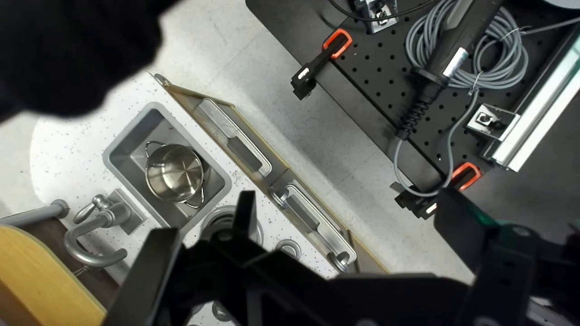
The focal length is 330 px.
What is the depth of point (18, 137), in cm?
137.7
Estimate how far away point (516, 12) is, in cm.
46.0
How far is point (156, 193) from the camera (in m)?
0.731
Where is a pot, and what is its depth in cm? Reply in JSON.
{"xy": [174, 174], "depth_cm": 74.2}
